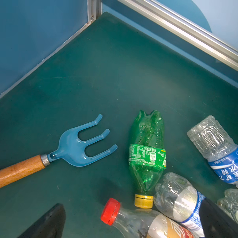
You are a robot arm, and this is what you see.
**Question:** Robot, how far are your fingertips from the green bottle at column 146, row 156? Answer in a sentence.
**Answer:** The gap between the jaw tips and the green bottle at column 146, row 156 is about 13.4 centimeters.

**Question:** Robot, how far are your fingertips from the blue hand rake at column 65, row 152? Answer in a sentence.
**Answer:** The gap between the jaw tips and the blue hand rake at column 65, row 152 is about 17.0 centimeters.

